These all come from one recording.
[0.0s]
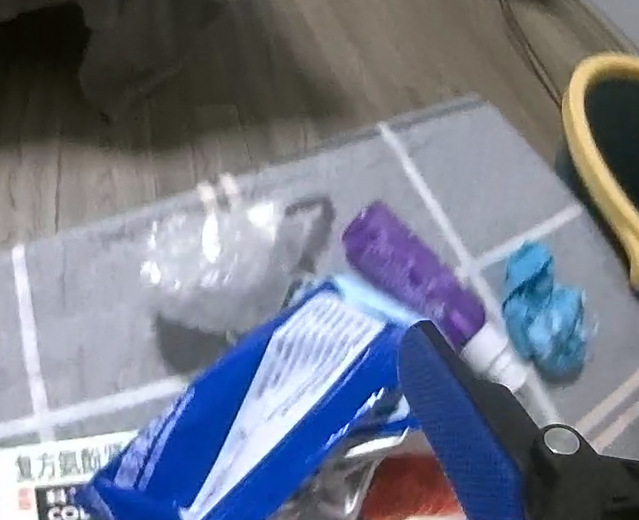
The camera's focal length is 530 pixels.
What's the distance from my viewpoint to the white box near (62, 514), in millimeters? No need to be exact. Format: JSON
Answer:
{"value_mm": 189}
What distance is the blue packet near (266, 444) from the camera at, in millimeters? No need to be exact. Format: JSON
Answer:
{"value_mm": 173}
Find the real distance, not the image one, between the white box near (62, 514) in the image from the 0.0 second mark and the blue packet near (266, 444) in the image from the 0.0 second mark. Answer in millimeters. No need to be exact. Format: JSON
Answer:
{"value_mm": 102}
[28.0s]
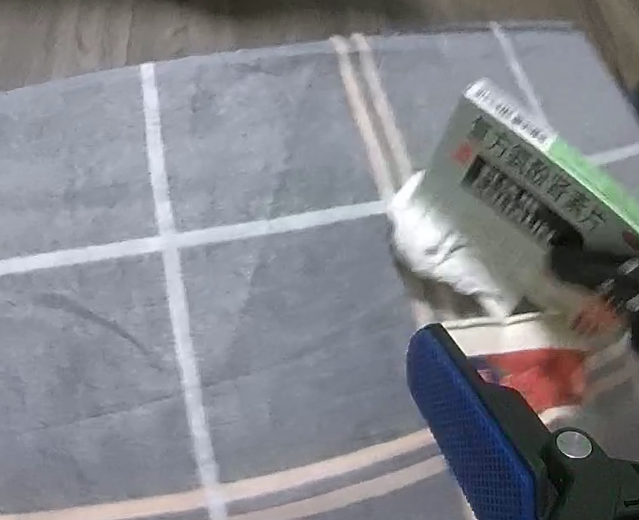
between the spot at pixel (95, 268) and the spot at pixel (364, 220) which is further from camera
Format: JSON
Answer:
{"value": "spot at pixel (364, 220)"}
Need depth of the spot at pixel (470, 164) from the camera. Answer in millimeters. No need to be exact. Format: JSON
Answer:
{"value_mm": 231}
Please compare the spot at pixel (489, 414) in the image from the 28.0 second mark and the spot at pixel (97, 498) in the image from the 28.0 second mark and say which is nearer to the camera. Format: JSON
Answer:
{"value": "spot at pixel (489, 414) in the image from the 28.0 second mark"}
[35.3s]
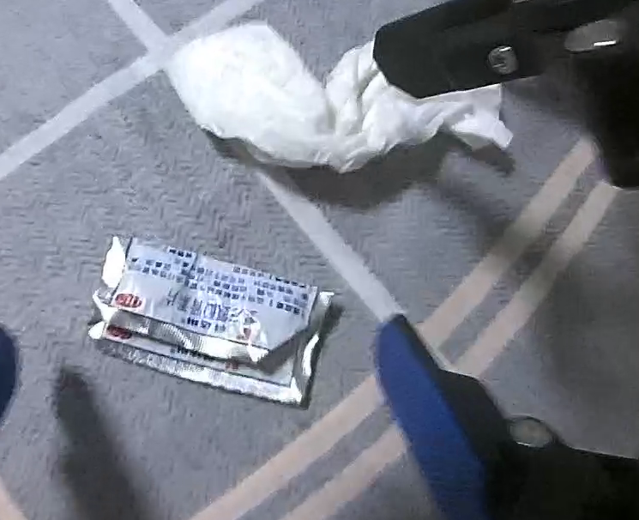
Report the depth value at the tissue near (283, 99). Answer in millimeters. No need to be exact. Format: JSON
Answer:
{"value_mm": 133}
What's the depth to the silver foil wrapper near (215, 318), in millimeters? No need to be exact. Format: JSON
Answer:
{"value_mm": 126}
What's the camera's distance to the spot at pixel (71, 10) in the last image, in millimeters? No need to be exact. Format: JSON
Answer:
{"value_mm": 150}
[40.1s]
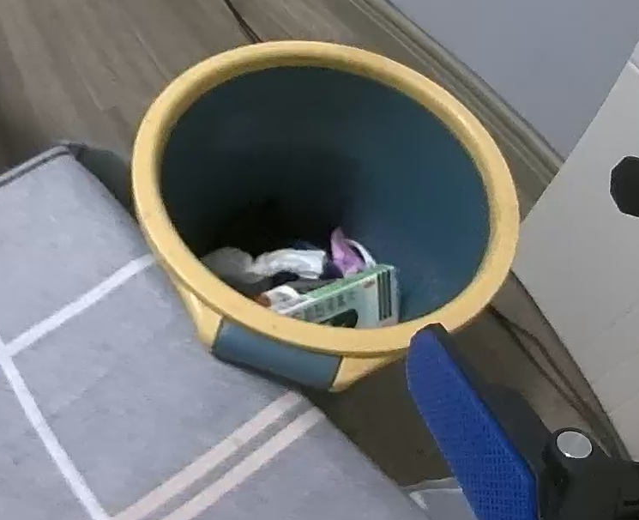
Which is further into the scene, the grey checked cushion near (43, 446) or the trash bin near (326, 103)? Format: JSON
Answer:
{"value": "trash bin"}
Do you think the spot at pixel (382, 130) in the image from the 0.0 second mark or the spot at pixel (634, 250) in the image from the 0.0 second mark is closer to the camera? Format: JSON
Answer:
{"value": "spot at pixel (634, 250) in the image from the 0.0 second mark"}
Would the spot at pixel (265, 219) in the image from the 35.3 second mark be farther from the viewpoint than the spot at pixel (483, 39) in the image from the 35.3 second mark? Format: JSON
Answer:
{"value": true}
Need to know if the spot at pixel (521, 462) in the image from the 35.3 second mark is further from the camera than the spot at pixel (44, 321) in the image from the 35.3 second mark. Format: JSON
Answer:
{"value": false}
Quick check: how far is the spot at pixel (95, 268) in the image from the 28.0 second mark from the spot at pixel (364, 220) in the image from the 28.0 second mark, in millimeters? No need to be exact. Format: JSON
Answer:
{"value_mm": 133}
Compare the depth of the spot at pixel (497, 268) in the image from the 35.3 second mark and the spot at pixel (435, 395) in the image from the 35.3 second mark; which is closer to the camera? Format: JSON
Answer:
{"value": "spot at pixel (435, 395) in the image from the 35.3 second mark"}
